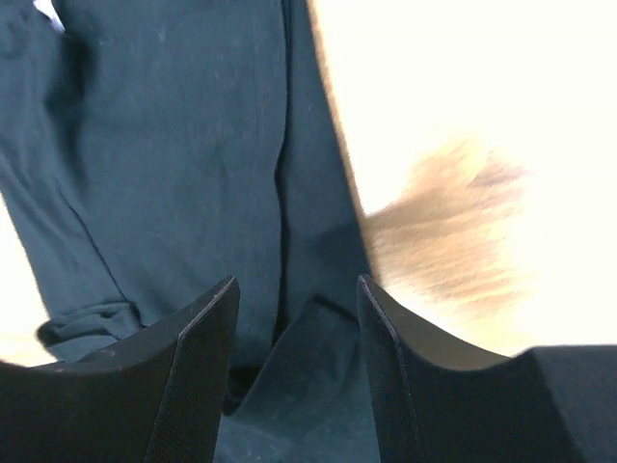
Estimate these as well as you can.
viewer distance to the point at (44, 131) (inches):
8.3
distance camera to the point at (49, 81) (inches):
7.8
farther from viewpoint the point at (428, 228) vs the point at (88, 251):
point at (88, 251)
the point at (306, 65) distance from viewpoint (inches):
6.4
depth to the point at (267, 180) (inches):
7.0
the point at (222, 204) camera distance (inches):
7.7
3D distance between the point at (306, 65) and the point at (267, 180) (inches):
2.1
